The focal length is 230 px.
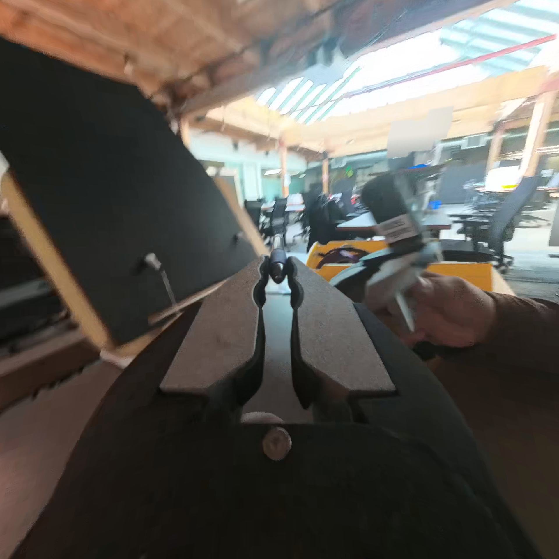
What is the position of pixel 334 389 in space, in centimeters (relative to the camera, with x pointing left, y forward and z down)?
(-1.5, 6.5, 3.0)

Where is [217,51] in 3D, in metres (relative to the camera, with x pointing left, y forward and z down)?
(1.063, 4.012, -3.898)

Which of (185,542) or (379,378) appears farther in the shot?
(379,378)

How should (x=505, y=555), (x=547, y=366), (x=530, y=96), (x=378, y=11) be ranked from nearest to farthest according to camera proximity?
(x=505, y=555) < (x=547, y=366) < (x=378, y=11) < (x=530, y=96)

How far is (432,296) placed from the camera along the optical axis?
0.23m

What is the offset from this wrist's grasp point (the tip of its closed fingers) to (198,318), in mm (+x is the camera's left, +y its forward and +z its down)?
(30, -65, 29)

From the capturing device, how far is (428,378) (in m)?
0.07

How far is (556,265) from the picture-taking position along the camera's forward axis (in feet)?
8.76

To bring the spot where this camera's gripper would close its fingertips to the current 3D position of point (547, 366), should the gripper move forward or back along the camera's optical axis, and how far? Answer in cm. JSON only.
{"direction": "forward", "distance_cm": 10.3}

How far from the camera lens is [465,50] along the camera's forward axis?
4.13 m

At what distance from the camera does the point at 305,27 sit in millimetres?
3552

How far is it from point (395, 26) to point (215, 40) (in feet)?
8.80

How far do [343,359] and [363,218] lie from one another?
226.5 cm

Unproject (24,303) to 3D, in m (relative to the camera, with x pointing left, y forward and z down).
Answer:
(1.421, 1.307, 0.134)

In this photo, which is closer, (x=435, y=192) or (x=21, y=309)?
(x=21, y=309)

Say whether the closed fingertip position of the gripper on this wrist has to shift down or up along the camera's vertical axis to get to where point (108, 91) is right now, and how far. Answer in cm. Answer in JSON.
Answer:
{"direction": "up", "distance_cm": 29.7}

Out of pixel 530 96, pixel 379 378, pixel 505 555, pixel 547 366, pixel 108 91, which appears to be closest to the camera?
pixel 505 555

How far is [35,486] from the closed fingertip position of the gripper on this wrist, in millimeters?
292

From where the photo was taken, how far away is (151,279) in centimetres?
28.5

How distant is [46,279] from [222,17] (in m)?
4.17

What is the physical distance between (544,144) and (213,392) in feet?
24.04

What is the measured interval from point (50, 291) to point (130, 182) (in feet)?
5.34

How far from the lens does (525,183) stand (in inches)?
69.28

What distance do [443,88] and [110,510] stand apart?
7.07 metres

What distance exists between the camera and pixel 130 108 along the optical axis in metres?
0.41

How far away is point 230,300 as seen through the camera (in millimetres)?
96

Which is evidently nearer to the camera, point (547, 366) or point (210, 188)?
point (547, 366)
